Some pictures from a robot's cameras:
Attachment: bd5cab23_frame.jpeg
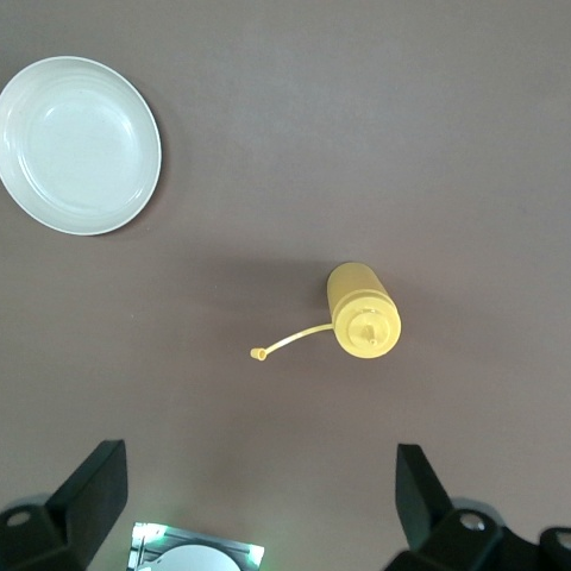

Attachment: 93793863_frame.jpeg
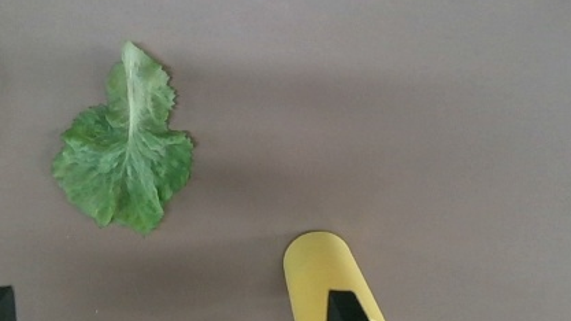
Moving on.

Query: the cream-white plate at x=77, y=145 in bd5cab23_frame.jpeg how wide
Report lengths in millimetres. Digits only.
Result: 202
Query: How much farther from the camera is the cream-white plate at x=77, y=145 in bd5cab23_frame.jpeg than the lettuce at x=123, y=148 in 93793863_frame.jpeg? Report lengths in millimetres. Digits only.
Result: 82
